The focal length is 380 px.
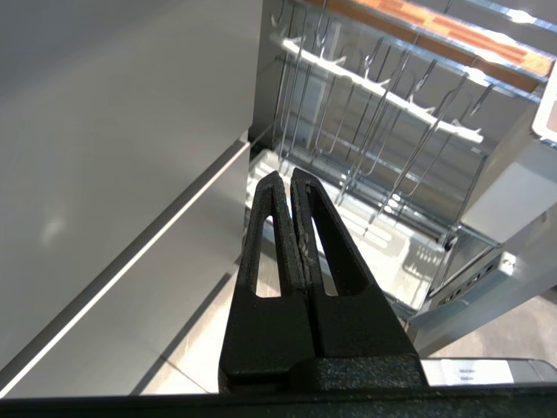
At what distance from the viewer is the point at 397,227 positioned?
0.75 metres

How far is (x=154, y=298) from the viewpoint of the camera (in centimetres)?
50.3

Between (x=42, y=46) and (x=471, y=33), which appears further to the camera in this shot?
(x=471, y=33)

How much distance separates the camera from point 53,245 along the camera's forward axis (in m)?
0.28

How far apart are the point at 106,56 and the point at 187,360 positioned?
622 millimetres

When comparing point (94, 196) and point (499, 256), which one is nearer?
point (94, 196)

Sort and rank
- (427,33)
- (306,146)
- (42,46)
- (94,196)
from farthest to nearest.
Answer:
(306,146)
(427,33)
(94,196)
(42,46)

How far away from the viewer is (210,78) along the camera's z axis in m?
0.36

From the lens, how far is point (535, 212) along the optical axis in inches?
16.31

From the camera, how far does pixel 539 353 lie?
80.5 cm

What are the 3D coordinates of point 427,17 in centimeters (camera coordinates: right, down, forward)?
(17.6, -22.6, 45.4)

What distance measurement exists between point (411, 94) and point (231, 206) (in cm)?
29.3

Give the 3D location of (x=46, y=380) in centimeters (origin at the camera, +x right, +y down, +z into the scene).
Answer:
(-24.3, 18.0, 37.1)

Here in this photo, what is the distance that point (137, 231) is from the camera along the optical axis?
1.252 ft

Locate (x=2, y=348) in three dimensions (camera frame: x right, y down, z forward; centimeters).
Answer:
(-23.3, 11.7, 29.7)

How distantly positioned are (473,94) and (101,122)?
1.380 feet

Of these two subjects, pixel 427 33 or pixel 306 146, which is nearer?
pixel 427 33

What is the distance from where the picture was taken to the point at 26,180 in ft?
0.76

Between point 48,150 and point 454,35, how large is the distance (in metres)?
0.44

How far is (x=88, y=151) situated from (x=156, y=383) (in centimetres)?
56.2

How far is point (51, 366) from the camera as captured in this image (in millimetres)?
364

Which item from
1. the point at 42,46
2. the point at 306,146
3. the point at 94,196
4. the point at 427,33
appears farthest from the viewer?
the point at 306,146

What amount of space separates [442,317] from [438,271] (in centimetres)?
10.1
